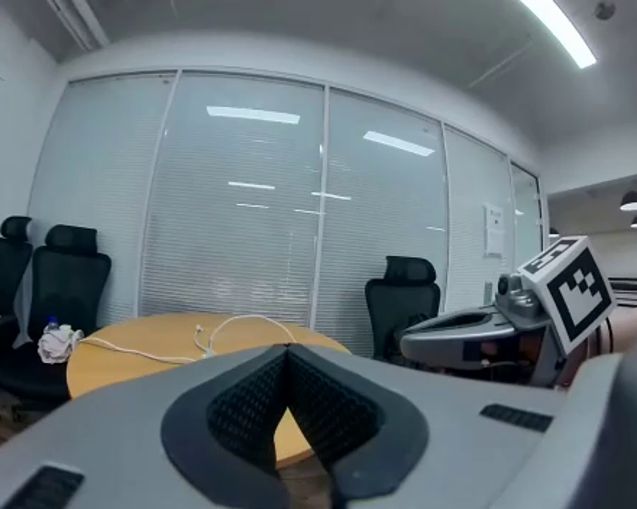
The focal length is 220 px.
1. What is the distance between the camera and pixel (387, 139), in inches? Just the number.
58
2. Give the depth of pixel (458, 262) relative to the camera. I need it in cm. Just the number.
167
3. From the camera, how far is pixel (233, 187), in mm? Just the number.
1187
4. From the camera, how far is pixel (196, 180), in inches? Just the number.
44
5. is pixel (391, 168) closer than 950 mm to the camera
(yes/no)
no
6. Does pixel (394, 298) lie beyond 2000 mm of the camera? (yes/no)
no
